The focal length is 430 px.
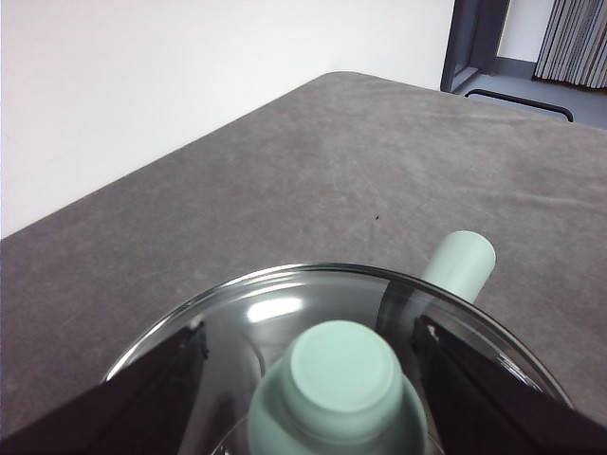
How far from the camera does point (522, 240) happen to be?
428mm

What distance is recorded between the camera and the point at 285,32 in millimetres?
657

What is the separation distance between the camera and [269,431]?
0.357 ft

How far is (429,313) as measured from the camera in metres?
0.18

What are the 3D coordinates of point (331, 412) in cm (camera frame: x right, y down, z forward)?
(0.5, 4.3, 10.1)

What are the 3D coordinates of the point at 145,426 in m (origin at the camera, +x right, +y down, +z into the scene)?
(-0.033, 0.040, 0.087)

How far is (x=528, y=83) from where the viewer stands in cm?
288.8

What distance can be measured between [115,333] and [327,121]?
0.42 meters

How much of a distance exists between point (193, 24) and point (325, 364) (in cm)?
51.4

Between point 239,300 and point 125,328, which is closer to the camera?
point 239,300

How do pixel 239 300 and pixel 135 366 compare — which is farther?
pixel 239 300

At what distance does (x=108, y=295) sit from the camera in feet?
1.21

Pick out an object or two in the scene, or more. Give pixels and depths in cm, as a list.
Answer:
- lid (285, 314): 19.1 cm

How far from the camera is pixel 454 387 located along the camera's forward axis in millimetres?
94

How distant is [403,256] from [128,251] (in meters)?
0.26

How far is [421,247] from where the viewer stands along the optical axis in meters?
0.42

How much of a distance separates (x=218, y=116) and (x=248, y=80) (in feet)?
0.25

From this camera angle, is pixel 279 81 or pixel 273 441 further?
pixel 279 81
